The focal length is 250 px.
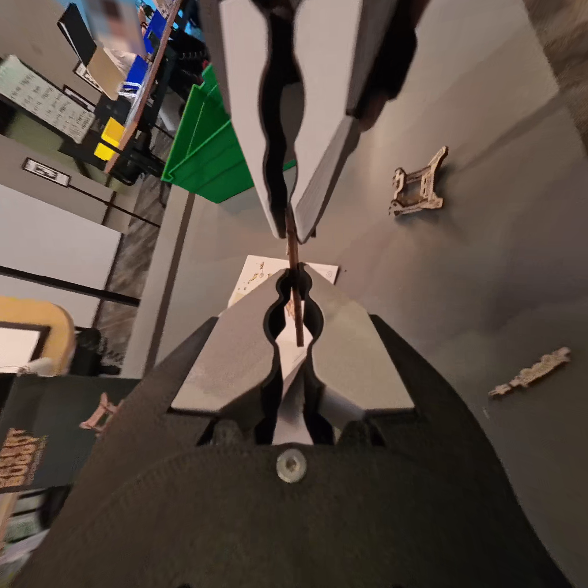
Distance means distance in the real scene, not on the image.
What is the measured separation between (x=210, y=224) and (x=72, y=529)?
493 millimetres

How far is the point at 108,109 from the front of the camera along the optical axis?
7.122 feet

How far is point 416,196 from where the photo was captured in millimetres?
206

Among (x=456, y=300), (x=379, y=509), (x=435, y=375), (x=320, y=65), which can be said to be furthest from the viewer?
(x=456, y=300)

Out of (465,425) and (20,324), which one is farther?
(20,324)

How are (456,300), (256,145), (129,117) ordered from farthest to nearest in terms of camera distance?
(129,117)
(456,300)
(256,145)

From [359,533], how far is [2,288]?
4806mm

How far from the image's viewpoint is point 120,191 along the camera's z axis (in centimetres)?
475.0

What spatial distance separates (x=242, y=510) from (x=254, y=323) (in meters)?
0.056

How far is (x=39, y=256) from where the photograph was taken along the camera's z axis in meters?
3.450

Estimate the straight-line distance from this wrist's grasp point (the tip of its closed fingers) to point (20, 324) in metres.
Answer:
0.321

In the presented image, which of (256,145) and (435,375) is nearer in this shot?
(435,375)

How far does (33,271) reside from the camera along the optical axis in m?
3.370

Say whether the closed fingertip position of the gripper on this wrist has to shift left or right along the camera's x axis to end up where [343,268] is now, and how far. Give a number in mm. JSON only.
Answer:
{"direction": "right", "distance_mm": 49}

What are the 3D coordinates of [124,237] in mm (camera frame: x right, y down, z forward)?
(-3057, -1023, 4442)

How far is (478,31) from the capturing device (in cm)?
22.1

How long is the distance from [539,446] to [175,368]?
18.4 centimetres

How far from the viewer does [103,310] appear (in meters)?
3.760

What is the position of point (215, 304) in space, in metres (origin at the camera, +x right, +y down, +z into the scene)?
(-0.122, 0.017, 0.386)

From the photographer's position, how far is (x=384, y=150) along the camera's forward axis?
0.253 m

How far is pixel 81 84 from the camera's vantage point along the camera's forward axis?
3.925 metres

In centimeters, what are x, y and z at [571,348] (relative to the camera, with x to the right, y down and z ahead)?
(14.9, 2.9, 13.3)

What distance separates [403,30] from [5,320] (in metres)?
0.418

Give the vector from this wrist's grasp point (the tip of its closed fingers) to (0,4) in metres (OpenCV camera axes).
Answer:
(-4.626, -4.548, 3.732)

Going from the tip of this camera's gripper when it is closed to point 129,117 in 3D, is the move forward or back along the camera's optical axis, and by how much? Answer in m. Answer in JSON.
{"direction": "forward", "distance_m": 2.016}

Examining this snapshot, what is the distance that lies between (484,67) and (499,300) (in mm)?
203

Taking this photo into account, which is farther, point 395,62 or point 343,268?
point 343,268
